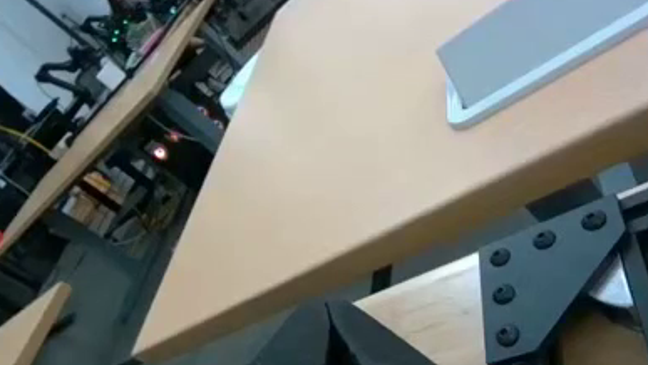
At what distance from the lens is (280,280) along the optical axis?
383 millimetres

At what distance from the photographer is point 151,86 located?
1950mm

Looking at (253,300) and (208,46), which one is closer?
(253,300)

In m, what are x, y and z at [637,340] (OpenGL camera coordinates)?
(0.109, -0.056, -0.194)

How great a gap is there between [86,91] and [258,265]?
9.446ft

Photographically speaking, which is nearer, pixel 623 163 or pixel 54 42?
pixel 623 163

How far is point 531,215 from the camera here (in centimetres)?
29.7

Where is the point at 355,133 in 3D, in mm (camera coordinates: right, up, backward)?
(25, 40, -453)

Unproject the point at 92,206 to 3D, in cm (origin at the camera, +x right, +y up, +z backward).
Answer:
(-159.6, -16.5, -361.0)

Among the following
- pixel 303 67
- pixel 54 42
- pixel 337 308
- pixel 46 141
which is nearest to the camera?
pixel 337 308

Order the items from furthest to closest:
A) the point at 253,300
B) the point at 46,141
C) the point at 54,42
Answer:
the point at 54,42
the point at 46,141
the point at 253,300

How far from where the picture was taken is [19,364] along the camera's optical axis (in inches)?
34.35

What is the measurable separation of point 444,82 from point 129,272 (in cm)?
298.7

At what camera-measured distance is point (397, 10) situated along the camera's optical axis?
1.839 feet

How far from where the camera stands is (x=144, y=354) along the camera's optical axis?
18.92 inches

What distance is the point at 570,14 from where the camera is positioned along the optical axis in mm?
320

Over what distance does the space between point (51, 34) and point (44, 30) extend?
0.062 meters

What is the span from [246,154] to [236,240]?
15.3 centimetres

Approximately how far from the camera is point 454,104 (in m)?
0.367

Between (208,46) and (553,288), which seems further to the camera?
(208,46)

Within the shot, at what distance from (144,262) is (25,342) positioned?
7.341 ft

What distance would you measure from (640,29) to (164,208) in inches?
132.51

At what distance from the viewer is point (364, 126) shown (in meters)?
0.447
